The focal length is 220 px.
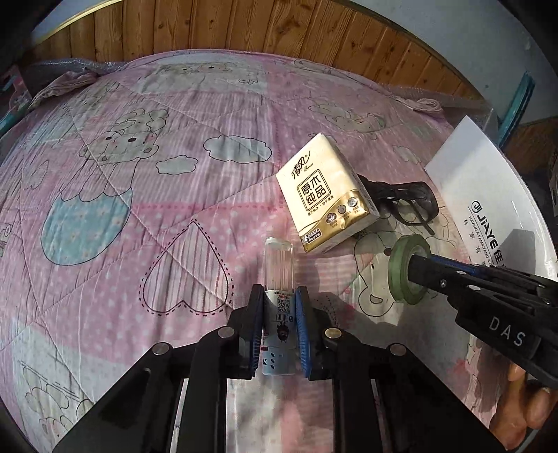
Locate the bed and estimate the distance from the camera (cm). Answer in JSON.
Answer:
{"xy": [146, 181], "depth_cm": 15.6}

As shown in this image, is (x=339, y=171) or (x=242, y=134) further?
(x=242, y=134)

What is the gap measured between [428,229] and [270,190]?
0.18 meters

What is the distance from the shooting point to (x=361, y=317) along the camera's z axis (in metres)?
0.14

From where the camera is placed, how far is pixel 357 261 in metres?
0.16

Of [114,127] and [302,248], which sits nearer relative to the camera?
[302,248]

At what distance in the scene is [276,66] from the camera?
14.55 inches

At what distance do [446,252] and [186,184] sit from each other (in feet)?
0.91

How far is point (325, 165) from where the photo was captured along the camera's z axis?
5.41 inches

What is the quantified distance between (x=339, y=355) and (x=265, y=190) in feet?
0.46

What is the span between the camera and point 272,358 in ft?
0.33

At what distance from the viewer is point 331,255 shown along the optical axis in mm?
157

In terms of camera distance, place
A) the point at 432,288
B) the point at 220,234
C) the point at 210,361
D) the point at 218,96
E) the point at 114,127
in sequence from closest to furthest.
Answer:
the point at 210,361 < the point at 432,288 < the point at 220,234 < the point at 114,127 < the point at 218,96

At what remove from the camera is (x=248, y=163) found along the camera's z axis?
0.19m

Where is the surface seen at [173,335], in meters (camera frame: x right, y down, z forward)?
(-0.062, 0.059, 0.106)

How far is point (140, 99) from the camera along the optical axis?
22.2 centimetres

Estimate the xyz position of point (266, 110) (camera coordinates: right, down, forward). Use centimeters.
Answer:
(-1.6, -16.5, 24.6)

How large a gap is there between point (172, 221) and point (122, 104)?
253 mm
